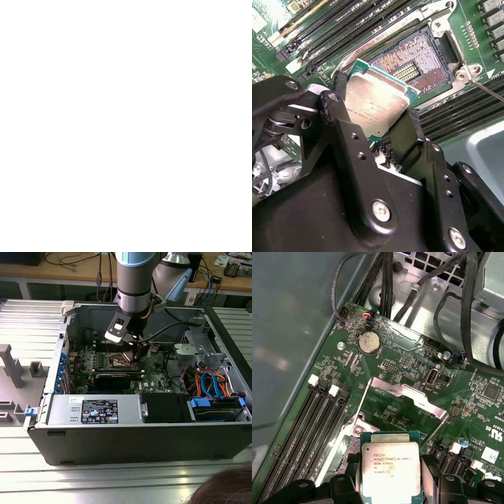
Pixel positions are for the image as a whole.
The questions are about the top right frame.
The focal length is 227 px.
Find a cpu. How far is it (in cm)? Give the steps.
Location: (377, 98)
Edges: (346, 87), (399, 117)
Apparent span = √((399 - 346)² + (117 - 87)²) = 61 px
Physical span ≈ 4.0 cm
Depth = focal length × physical span / apparent span = 227 × 4.0 / 61 = 14.9 cm
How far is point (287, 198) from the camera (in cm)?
6.1
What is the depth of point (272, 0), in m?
0.15
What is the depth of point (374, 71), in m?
0.14
